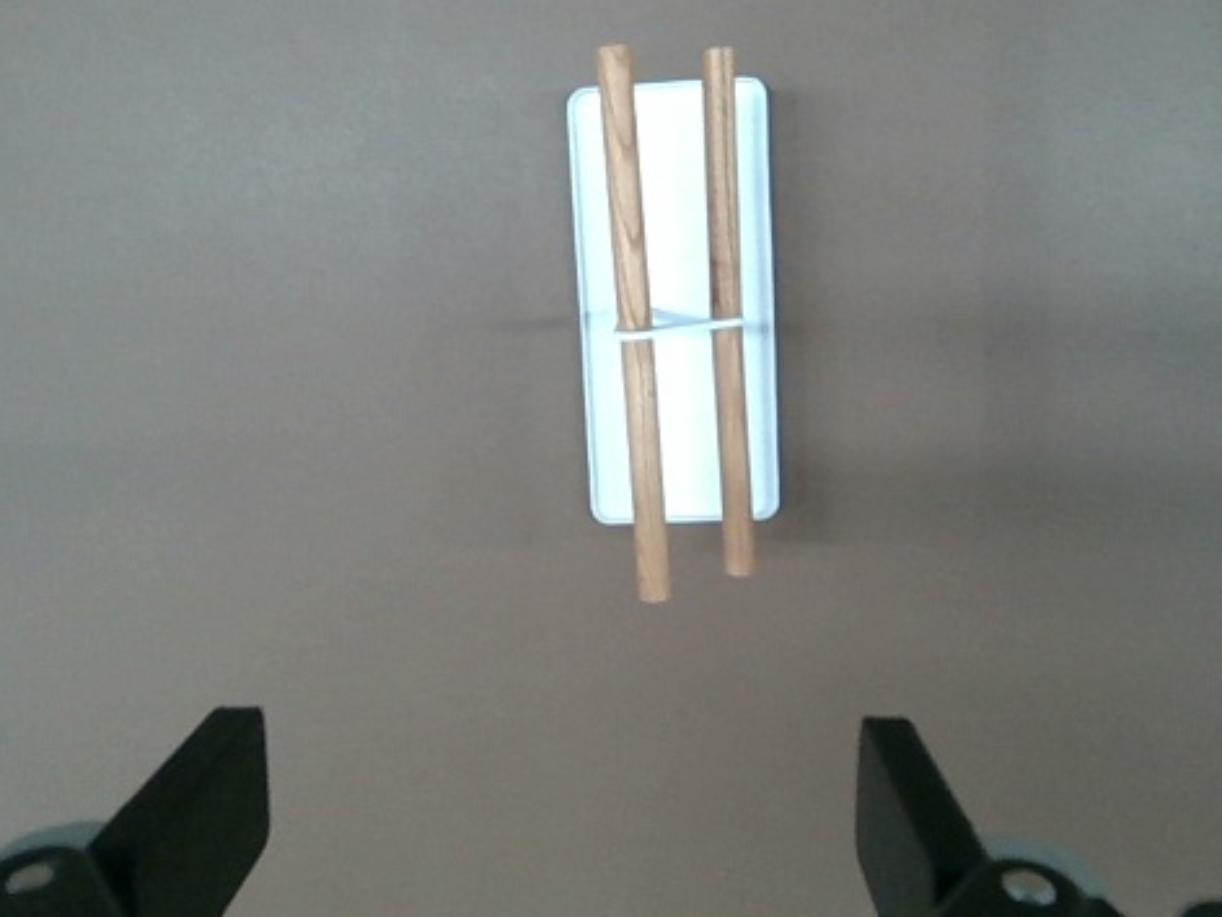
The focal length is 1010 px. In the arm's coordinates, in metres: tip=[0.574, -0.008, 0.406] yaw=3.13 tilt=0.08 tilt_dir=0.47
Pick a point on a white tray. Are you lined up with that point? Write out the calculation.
White tray: at (666, 104)
Where the gripper would land: (647, 459)
Offset right in the picture: about 0.008 m
Offset up in the picture: about 0.169 m
Picture right, in the arm's axes = (cos(yaw), sin(yaw)) = (cos(3.13), sin(3.13)) = (-1.000, 0.012)
Picture up, in the arm's axes = (-sin(yaw), cos(yaw)) = (-0.012, -1.000)
Move = offset right * picture right + offset up * picture up = 0.008 * (-1.000, 0.012) + 0.169 * (-0.012, -1.000) = (-0.010, -0.169) m
Target = tip + move = (0.574, -0.008) + (-0.010, -0.169) = (0.564, -0.177) m
Distance to move = sqrt((-0.010)^2 + (-0.169)^2) = 0.169 m
Lined up (within 0.02 m)? 0.169 >= 0.02, so no
